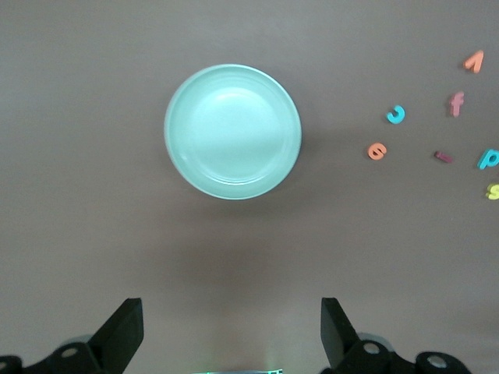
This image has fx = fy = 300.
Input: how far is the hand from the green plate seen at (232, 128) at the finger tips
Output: 33.3 cm
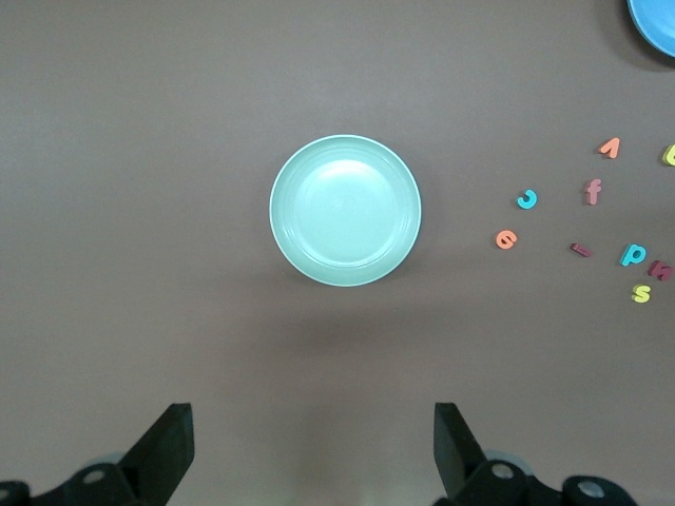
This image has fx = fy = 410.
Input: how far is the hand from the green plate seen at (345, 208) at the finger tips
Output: 40.7 cm
